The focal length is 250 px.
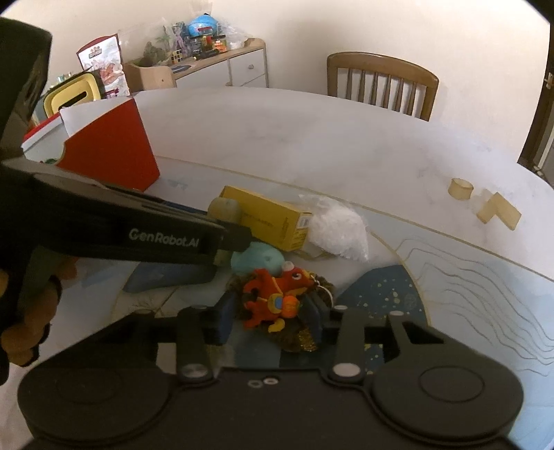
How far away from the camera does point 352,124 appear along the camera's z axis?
0.35 meters

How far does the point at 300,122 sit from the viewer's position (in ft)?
1.20

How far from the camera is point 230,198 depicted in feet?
0.65

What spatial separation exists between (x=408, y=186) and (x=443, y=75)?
90.9 centimetres

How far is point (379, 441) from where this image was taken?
3.3 centimetres

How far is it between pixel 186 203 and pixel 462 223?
28.9 cm

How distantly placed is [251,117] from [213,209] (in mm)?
270

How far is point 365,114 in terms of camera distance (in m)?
0.38

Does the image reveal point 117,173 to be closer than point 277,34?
Yes

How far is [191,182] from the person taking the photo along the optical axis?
28.0 centimetres

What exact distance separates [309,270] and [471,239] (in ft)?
0.56

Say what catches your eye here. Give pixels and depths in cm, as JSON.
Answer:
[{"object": "red-orange plush toy", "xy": [273, 299], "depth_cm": 14.0}]

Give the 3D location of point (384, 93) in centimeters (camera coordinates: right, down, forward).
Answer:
(45.3, -57.0, 85.1)

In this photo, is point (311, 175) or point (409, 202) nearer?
point (409, 202)

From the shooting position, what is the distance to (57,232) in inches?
2.26

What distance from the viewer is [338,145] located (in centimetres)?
31.2

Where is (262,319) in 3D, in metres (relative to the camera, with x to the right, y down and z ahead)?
(-0.005, 0.051, 0.149)

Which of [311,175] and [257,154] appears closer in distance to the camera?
[311,175]
